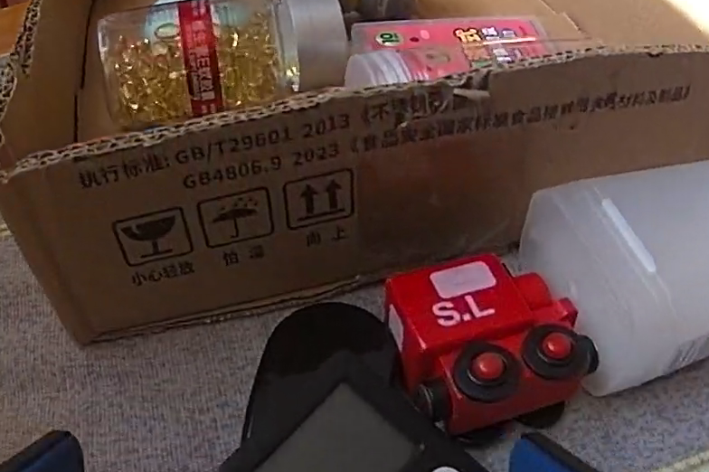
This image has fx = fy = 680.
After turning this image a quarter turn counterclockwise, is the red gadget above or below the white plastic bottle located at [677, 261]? below
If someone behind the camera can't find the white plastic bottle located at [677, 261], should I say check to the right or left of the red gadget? right
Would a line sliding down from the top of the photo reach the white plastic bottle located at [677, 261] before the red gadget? yes
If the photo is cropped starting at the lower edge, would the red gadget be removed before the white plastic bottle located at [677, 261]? yes
